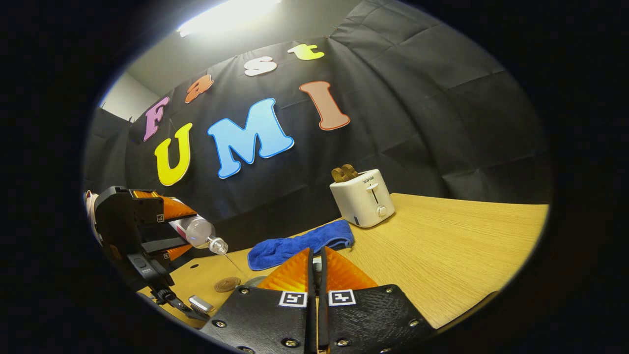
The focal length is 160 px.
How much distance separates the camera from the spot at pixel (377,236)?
0.344 m
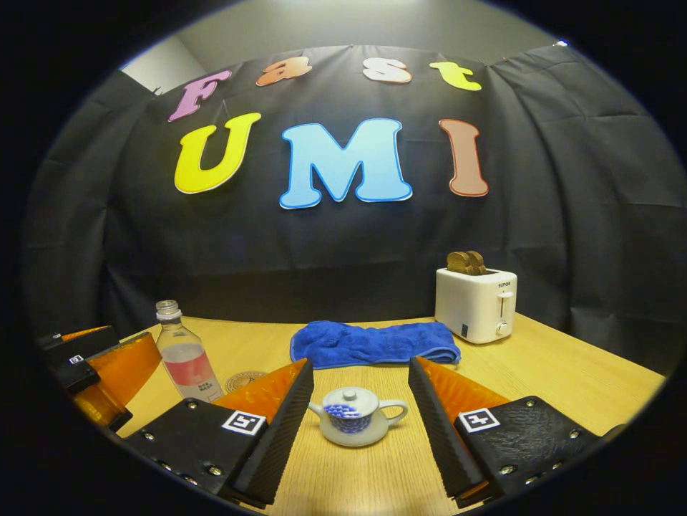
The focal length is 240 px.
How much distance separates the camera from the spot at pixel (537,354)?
0.283 m
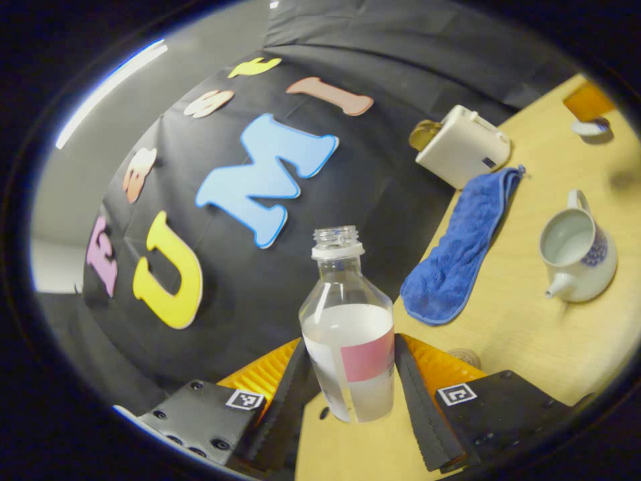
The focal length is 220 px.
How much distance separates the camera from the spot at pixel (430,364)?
0.082 m
